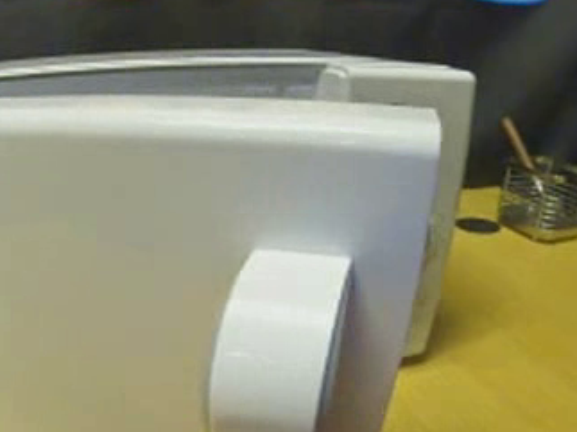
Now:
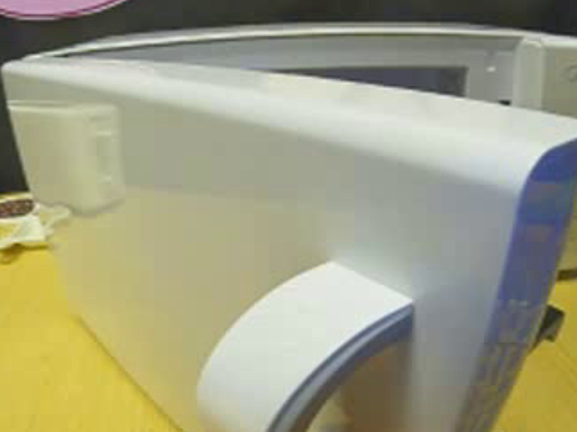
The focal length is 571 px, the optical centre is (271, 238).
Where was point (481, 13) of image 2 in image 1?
[324, 37]
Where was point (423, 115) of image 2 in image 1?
moved
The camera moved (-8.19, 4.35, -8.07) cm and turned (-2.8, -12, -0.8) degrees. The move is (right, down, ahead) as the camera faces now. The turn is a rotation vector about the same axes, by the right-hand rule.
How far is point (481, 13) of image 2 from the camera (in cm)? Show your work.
Match in image 1: (324, 37)
Lens distortion: too large to triangulate
Depth by eye ≈ 64.6 cm
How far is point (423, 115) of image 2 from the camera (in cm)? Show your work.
Match in image 1: it moved, so can't triangulate
Depth by eye ≈ 10.3 cm
